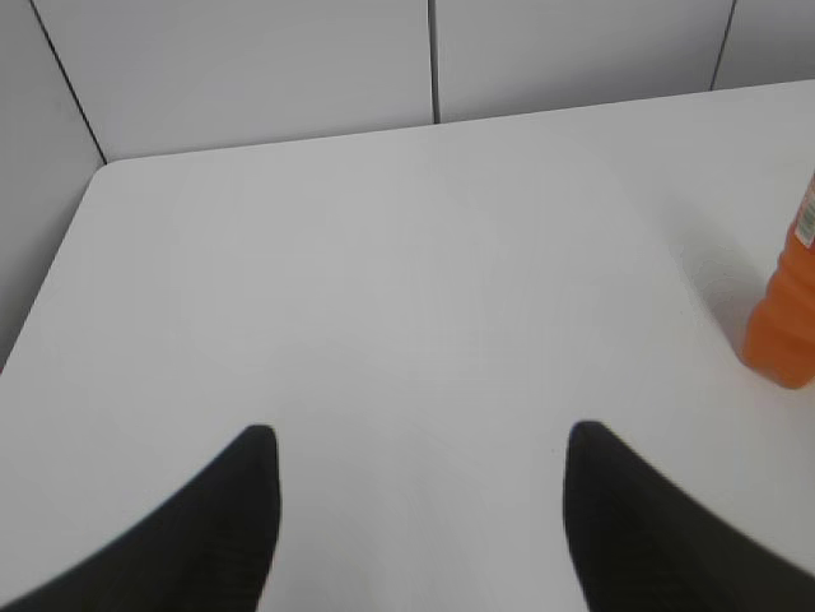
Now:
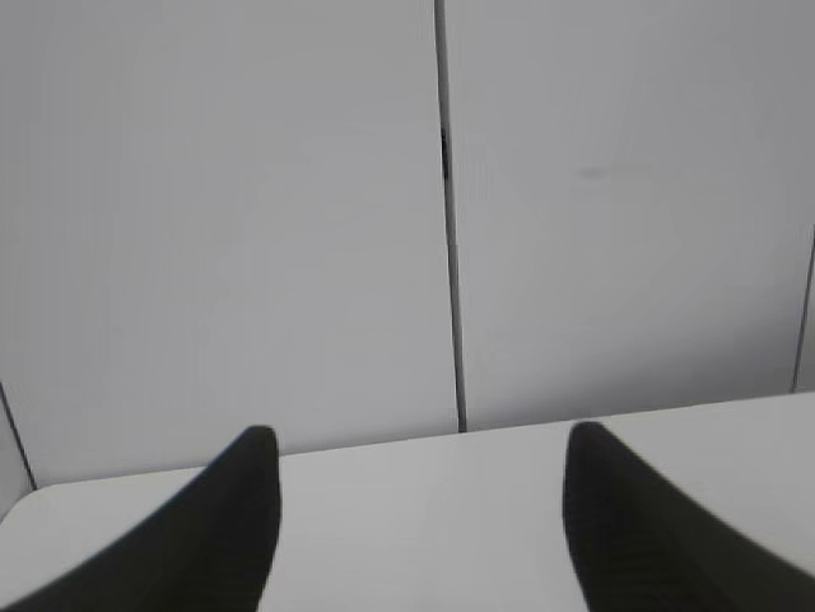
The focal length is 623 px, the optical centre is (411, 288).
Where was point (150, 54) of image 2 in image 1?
out of view
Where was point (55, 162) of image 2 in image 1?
out of view
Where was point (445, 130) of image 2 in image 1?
out of view
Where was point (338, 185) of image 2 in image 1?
out of view
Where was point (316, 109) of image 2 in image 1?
out of view
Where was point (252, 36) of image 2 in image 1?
out of view
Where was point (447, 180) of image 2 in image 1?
out of view
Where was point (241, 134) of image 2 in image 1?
out of view
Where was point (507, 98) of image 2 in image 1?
out of view
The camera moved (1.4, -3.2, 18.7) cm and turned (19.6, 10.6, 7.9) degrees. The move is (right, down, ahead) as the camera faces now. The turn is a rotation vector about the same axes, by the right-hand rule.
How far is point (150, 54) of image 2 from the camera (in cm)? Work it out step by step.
Same point in image 1: out of view, so can't triangulate
Depth by eye ≈ 40.1 cm
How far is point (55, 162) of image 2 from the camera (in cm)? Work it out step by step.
Same point in image 1: out of view, so can't triangulate
Depth by eye ≈ 41.9 cm
